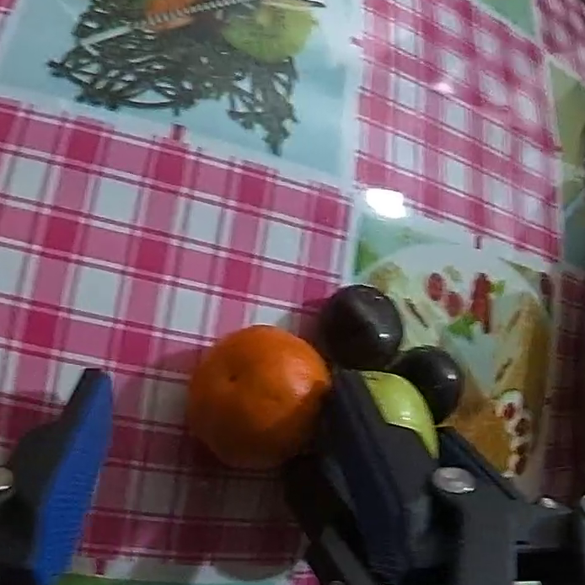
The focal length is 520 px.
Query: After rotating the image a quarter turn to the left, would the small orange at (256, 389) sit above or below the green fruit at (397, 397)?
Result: below
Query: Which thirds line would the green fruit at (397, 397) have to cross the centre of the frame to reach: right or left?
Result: left
